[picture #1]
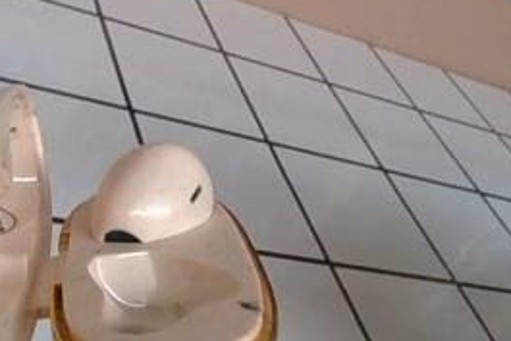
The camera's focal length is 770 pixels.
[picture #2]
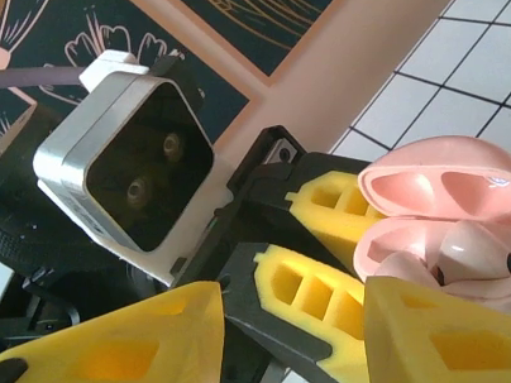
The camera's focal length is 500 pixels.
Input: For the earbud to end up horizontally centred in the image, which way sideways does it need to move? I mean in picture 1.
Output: right
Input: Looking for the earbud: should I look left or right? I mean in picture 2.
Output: right
